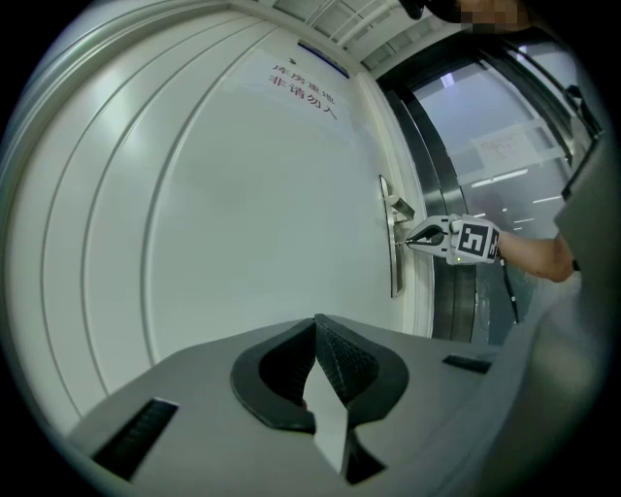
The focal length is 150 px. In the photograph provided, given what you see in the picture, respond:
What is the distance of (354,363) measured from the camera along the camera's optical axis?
6.5 centimetres

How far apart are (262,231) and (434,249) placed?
1.149ft

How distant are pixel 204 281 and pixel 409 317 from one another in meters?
0.483

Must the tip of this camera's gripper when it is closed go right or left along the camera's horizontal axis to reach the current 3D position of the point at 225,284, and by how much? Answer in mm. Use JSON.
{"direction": "left", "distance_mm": 96}

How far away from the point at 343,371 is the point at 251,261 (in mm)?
132

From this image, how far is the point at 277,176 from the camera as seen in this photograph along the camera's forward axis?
185 millimetres

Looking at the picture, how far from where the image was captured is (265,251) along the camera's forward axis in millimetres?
164

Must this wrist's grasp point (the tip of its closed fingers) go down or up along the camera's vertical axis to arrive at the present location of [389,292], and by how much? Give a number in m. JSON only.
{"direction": "down", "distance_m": 0.058}

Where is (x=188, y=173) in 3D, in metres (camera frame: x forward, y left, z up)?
(0.120, 0.133, 0.080)

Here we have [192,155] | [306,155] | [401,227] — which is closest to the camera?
[192,155]

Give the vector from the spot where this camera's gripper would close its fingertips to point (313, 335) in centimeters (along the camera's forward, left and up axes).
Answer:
(-1.3, 0.7, -1.1)

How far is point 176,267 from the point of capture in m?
0.108

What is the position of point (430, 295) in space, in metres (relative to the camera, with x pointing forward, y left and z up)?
(0.380, -0.378, -0.155)

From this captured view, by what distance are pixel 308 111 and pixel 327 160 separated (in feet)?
0.425

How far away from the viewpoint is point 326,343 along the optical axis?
0.290 ft

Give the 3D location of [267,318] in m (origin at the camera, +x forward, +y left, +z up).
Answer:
(0.154, 0.051, -0.082)

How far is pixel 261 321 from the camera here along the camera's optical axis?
5.87 inches

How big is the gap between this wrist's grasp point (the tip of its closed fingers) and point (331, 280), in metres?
0.110

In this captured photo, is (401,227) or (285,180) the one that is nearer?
(285,180)

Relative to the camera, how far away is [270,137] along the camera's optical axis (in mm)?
185

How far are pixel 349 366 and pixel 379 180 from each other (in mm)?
436

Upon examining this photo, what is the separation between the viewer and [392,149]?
43.2 cm

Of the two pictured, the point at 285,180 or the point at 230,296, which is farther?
the point at 285,180

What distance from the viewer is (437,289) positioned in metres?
0.513

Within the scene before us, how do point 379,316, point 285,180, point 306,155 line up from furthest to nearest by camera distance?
point 379,316, point 306,155, point 285,180

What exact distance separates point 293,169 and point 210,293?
195mm

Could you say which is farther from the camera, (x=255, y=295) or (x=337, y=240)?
(x=337, y=240)
